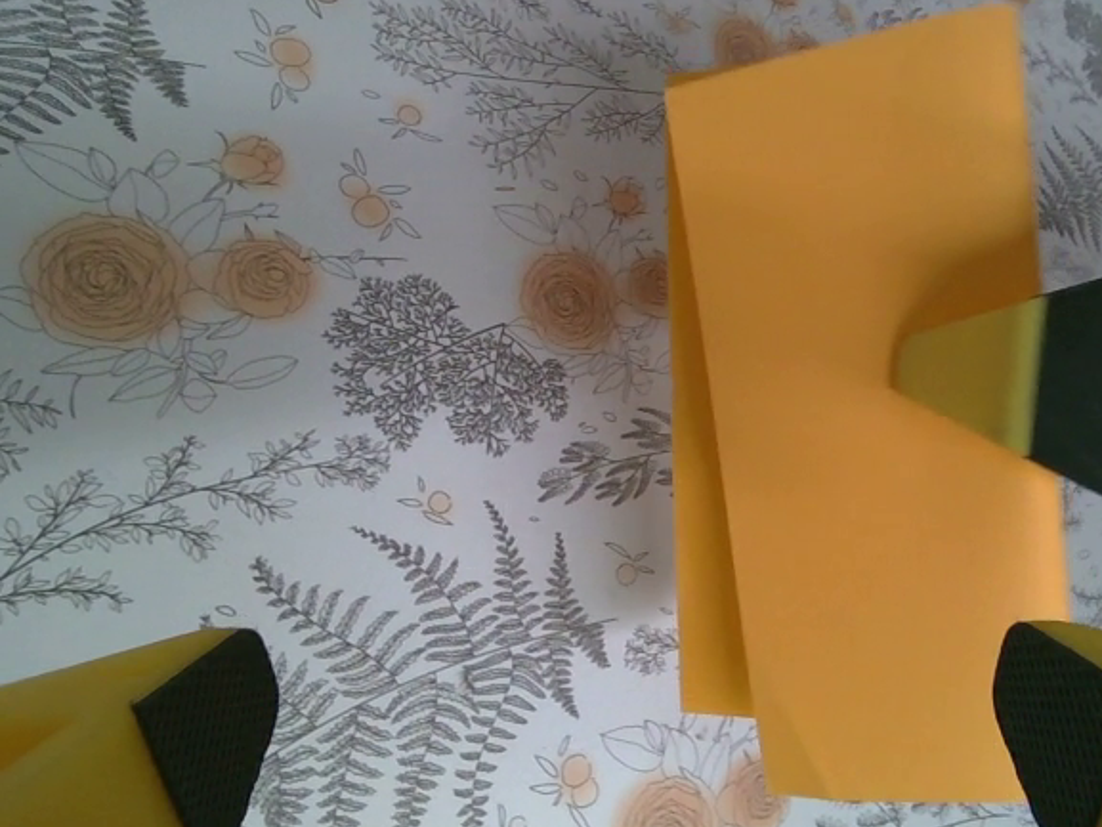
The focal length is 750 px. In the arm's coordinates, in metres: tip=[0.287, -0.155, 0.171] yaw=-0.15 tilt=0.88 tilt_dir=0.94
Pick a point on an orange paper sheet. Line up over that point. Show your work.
Orange paper sheet: pixel (871, 543)
Going straight down, the gripper lands at: (378, 634)
Error right in the picture ≈ 0.101 m
Error up in the picture ≈ 0.022 m
Picture right, in the arm's axes = (cos(yaw), sin(yaw)) = (cos(-0.15), sin(-0.15)) = (0.989, -0.149)
Picture up, in the arm's axes = (-sin(yaw), cos(yaw)) = (0.149, 0.989)
Move = error right × picture right + error up × picture up = 0.101 × (0.989, -0.149) + 0.022 × (0.149, 0.989) = (0.103, 0.007) m
New position = tip + move = (0.287, -0.155) + (0.103, 0.007) = (0.390, -0.148) m
Distance to move = √(0.103² + 0.007²) = 0.103 m
Already lined up (within 0.02 m)? 0.103 ≥ 0.02, so no
